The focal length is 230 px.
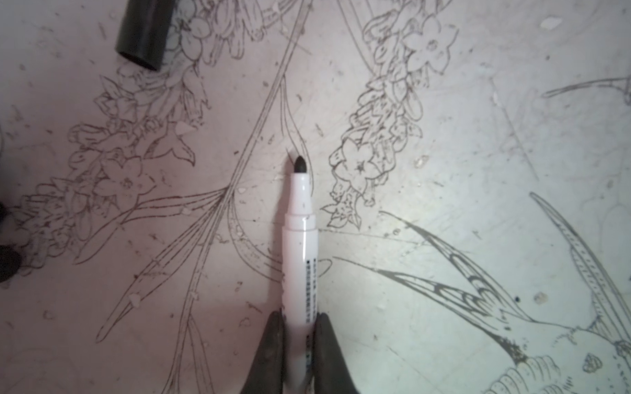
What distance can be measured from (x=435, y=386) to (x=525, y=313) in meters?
0.048

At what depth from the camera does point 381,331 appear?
101 millimetres

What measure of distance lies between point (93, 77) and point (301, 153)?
85mm

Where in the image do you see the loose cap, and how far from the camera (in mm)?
(144,29), 75 mm

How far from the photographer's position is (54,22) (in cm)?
8.0

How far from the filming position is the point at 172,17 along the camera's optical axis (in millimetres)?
84

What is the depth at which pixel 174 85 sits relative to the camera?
0.085 m

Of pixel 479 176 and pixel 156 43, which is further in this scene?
pixel 479 176

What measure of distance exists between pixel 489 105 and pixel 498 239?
51 millimetres

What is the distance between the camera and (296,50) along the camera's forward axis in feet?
0.291

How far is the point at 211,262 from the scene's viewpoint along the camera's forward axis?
0.302 ft

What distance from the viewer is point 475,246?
102 millimetres

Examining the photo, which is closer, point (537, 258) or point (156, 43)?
point (156, 43)

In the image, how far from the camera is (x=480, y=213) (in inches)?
3.97

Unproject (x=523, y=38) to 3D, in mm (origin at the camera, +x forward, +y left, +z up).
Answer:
(97, -81, 58)

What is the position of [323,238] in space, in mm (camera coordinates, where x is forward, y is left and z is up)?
(96, -3, -16)

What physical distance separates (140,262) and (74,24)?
0.090 meters

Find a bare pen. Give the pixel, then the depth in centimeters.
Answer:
(300, 244), 8.4 centimeters
